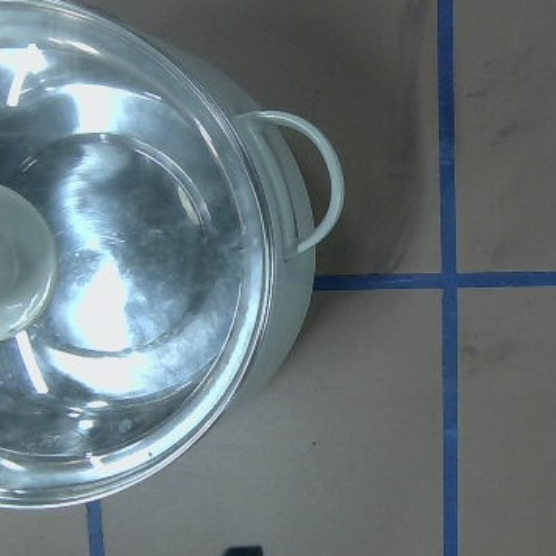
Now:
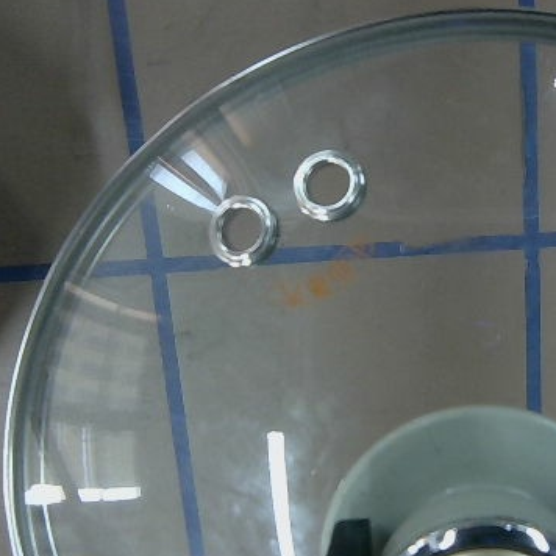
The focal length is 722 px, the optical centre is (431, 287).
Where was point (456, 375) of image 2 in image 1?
out of view
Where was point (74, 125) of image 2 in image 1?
[393, 147]
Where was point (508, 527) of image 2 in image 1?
out of view
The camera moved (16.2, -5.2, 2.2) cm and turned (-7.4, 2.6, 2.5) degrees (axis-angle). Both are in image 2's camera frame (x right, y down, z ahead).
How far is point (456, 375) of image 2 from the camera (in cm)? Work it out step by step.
In image 1: out of view, so can't triangulate
Depth by eye ~ 47.0 cm
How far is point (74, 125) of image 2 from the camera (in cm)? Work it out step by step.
In image 1: (393, 147)
Lens distortion: small
With the camera's turn undone = (393, 147) rotated by (7.4, -2.6, -2.5) degrees = (350, 49)
Shift in x = 350 - 74 = 276 px
Pixels from centre = 350 - 431 = -81 px
Depth = (focal length * move right - pixels from centre * move ahead) / shift = (722 * 16.2 - (-81) * 2.2) / 276 = (11696.4 - (-178.2)) / 276 = 11874.6 / 276 = 43.0 cm
